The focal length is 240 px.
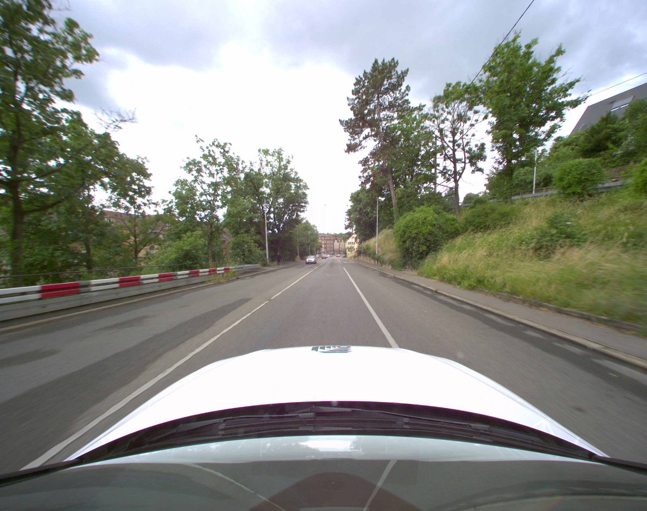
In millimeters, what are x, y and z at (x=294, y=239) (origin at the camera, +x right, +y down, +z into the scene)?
(-7187, -3019, 52036)

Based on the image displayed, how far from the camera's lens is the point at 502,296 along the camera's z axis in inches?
310

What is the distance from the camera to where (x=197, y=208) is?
69.5ft

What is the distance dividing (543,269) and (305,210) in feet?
117

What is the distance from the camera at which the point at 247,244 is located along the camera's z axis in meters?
25.2

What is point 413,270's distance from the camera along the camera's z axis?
788 inches

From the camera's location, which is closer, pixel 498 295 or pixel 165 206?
pixel 498 295

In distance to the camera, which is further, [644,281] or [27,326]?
[644,281]

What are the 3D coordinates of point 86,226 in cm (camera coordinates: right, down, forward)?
(-1745, -194, 1751)

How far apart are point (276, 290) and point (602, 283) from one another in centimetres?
1010

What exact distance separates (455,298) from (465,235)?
449 inches

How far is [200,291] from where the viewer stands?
10.6 m

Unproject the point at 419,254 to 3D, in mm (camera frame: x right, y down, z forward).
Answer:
(7447, 73, 19685)

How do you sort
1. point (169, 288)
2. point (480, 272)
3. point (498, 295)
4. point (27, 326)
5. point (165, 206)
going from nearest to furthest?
point (27, 326), point (498, 295), point (480, 272), point (169, 288), point (165, 206)

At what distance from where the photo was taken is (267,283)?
13096mm

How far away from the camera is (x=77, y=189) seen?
955 cm

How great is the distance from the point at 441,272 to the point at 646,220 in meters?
8.01

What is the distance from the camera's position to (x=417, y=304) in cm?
734

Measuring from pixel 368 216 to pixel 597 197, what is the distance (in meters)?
37.0

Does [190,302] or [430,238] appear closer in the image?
[190,302]

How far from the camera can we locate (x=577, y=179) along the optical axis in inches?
576

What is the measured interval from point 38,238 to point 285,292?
2108 centimetres

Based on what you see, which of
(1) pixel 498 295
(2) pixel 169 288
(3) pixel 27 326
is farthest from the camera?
(2) pixel 169 288
